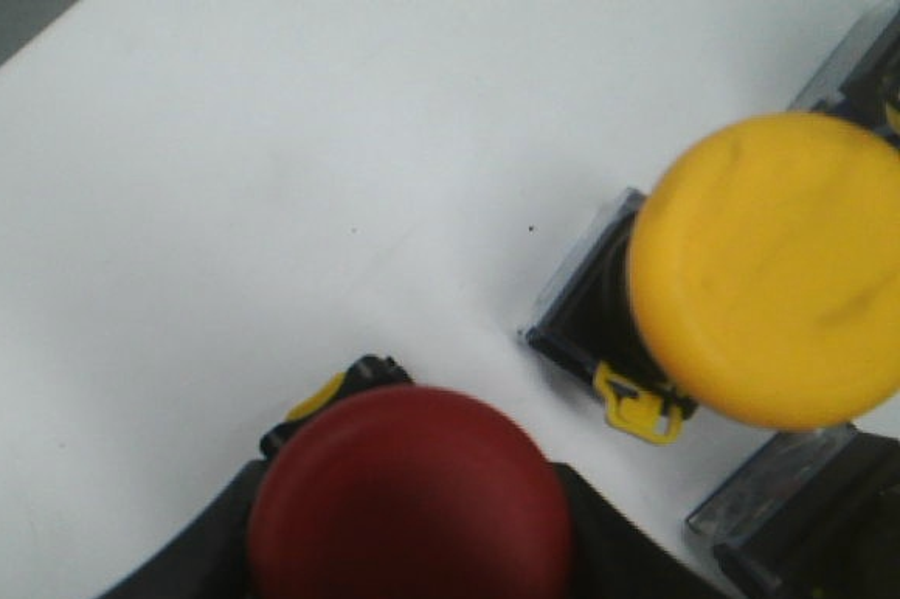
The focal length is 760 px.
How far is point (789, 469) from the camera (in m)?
0.15
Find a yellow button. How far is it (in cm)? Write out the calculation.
Pixel: (768, 264)
Opposite edges: (762, 117), (762, 425)
Size in pixels = 425 - 117 = 308 px
Actual size ~ 3.7 cm
Distance = focal length * actual size / size in pixels = 760 * 3.7 / 308 = 9.1 cm
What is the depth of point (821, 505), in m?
0.13
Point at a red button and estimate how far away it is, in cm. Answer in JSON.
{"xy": [411, 550], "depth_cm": 9.1}
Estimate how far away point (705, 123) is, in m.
0.17
